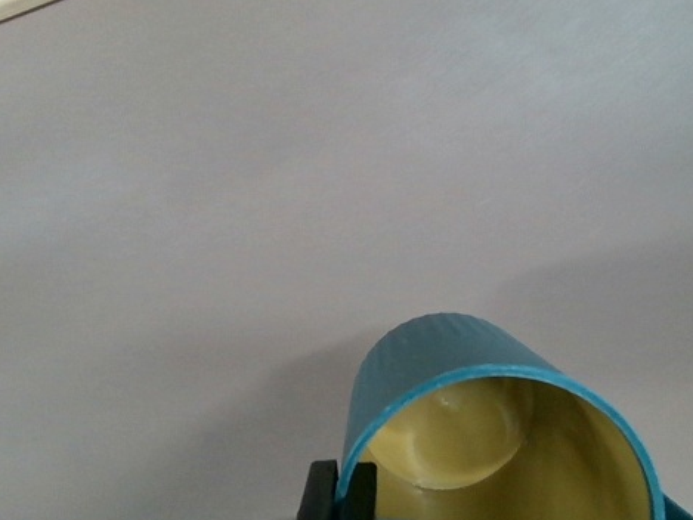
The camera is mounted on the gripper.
**What's the depth of the point at [454, 519] in this frame in centimeters?**
~20.5 centimeters

**Give a pixel on the cup, and its distance along the optical axis in centimeters. (Use "NOT_FOUND" if it's out of view.)**
[517, 482], 20.5 centimeters

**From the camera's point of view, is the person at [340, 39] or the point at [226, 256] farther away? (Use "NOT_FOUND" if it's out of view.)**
NOT_FOUND

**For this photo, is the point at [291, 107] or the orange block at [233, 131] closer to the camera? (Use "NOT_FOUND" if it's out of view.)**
NOT_FOUND

**I need the actual distance from the point at [677, 291] to the point at [62, 299], not the on-screen one. (in centimeters)**
~37.5 centimeters

